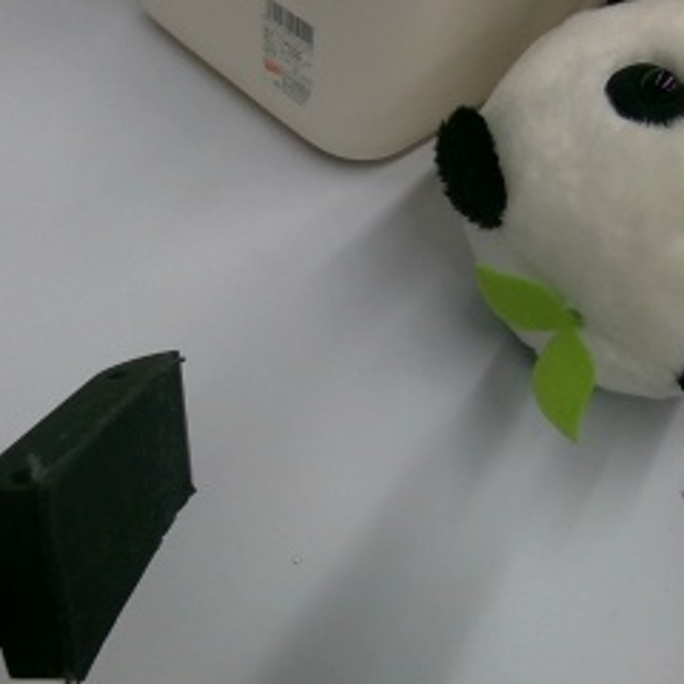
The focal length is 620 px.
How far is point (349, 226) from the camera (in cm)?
26.0
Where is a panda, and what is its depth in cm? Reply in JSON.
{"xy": [674, 163], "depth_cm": 16.8}
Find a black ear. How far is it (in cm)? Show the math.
Pixel: (465, 149)
Endpoints: (440, 177), (498, 162)
Size in pixels = √((498 - 440)² + (177 - 162)²) = 60 px
Real size ≈ 1.8 cm
Depth = focal length × real size / size in pixels = 620 × 1.8 / 60 = 18.6 cm
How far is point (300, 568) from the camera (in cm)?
18.5
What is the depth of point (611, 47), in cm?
17.9
